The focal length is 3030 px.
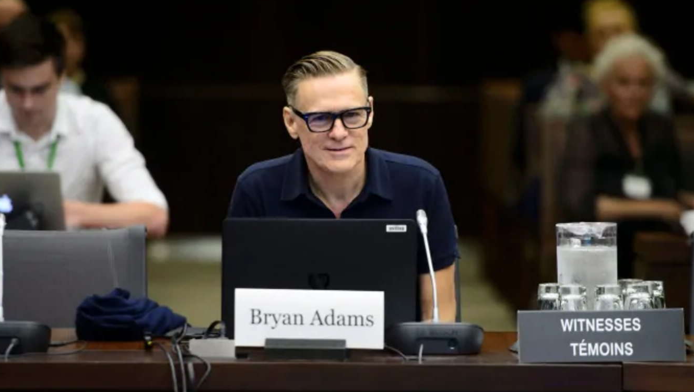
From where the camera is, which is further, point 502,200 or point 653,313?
point 502,200

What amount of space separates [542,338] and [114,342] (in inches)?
46.1

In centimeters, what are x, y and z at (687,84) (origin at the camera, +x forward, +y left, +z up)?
(1921, -216, 71)

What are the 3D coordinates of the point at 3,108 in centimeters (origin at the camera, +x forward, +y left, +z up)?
(1006, 114, 29)

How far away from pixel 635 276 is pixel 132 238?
4.39 meters

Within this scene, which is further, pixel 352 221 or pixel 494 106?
pixel 494 106

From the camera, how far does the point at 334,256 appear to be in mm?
6227

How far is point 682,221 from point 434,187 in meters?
3.90

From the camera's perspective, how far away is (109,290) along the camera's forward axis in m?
7.68

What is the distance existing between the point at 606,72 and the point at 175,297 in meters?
4.55

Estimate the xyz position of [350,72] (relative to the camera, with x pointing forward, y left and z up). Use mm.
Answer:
(7086, -9, 287)

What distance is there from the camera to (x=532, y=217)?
49.0 feet

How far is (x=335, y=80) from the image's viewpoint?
704 centimetres

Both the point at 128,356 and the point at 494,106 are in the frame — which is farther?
the point at 494,106

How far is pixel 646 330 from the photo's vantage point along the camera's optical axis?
18.9 feet

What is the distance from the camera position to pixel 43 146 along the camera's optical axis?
33.1 ft

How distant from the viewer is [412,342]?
19.8 feet

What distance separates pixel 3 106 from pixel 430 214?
10.1 ft

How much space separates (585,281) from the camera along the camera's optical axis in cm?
632

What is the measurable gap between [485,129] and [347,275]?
586 inches

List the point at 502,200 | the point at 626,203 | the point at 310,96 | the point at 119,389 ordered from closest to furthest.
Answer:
the point at 119,389 → the point at 310,96 → the point at 626,203 → the point at 502,200

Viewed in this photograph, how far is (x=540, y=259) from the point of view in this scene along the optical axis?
1429cm

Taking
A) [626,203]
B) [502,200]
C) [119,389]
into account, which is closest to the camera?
[119,389]
